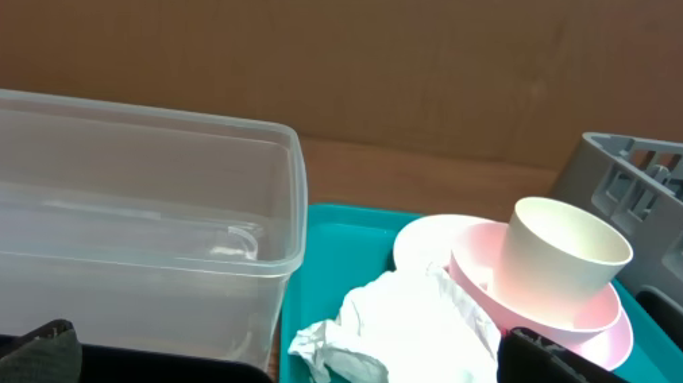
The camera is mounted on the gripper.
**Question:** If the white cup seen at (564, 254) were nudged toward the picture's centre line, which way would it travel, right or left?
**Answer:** Left.

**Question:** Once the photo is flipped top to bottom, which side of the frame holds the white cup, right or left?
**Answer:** Right.

